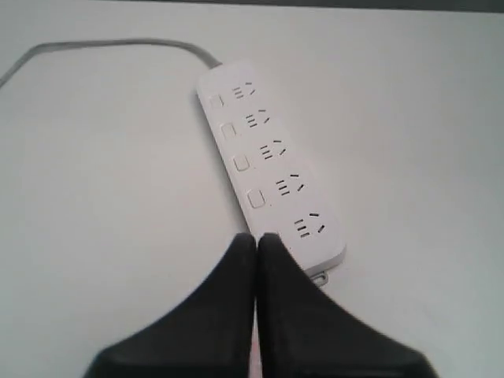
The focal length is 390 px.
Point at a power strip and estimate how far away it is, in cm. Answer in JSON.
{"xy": [277, 190], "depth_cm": 34.3}
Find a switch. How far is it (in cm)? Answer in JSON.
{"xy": [256, 198], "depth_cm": 34.2}
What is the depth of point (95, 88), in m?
0.498
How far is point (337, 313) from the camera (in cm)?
7.4
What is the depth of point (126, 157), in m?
0.430
